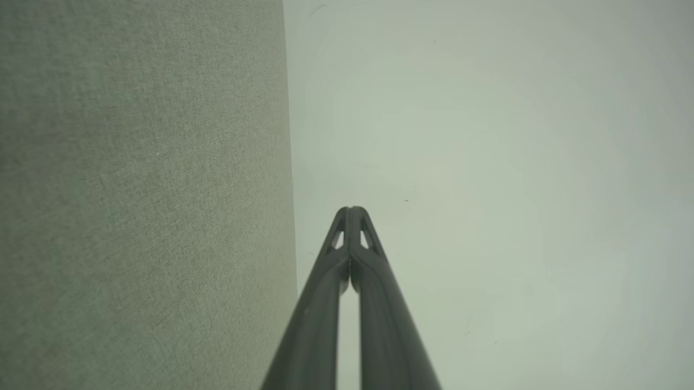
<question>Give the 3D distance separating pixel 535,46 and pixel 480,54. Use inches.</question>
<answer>4.0</answer>
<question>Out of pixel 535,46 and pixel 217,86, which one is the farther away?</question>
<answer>pixel 535,46</answer>
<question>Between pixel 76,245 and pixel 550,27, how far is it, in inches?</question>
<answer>27.4</answer>
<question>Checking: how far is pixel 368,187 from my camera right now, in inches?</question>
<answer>25.3</answer>
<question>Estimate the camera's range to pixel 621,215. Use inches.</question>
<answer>22.7</answer>
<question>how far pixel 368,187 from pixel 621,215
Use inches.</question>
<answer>23.1</answer>
